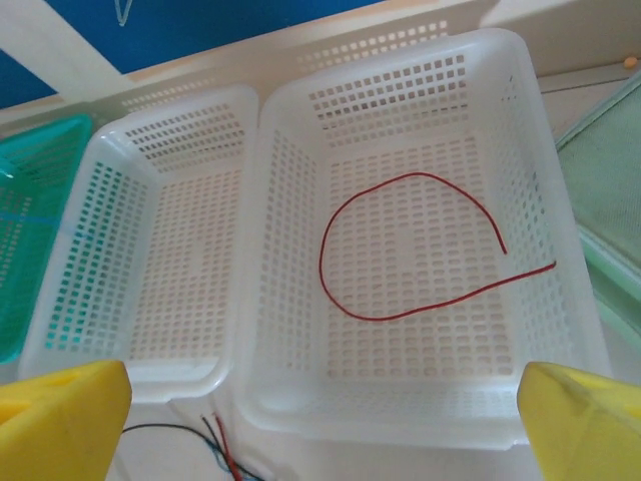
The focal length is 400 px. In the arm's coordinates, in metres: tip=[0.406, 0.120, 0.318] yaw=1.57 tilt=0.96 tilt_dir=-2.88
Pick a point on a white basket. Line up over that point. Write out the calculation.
White basket: at (448, 107)
Going straight down, the gripper lands at: (426, 411)
Error right in the picture: about 0.051 m
Error up in the picture: about 0.306 m
Picture right, in the arm's axes = (cos(yaw), sin(yaw)) = (cos(1.57), sin(1.57)) = (0.001, 1.000)
Picture up, in the arm's axes = (-sin(yaw), cos(yaw)) = (-1.000, 0.001)
Move = error right * picture right + error up * picture up = 0.051 * (0.001, 1.000) + 0.306 * (-1.000, 0.001) = (-0.306, 0.051) m
Goal = tip + move = (0.406, 0.120) + (-0.306, 0.051) = (0.100, 0.171) m
Distance to move = sqrt((-0.306)^2 + 0.051^2) = 0.310 m
Lined up before moving (within 0.02 m)? 0.310 >= 0.02, so no
